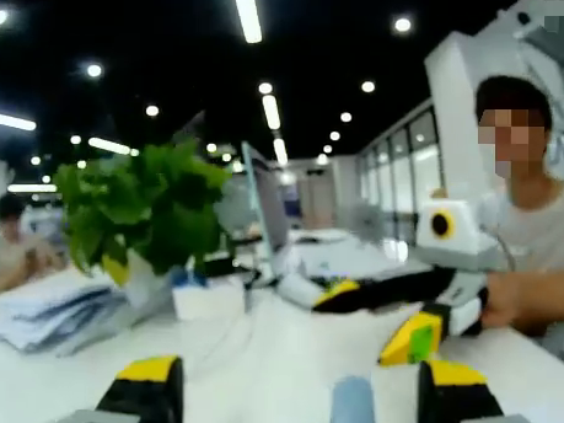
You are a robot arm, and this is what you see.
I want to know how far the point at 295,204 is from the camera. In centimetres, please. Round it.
633cm
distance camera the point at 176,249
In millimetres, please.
349mm
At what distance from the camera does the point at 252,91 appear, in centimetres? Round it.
384cm
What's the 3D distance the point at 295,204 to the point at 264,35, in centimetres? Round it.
429cm
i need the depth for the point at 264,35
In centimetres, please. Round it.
251cm
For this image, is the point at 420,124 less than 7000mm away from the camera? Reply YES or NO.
YES
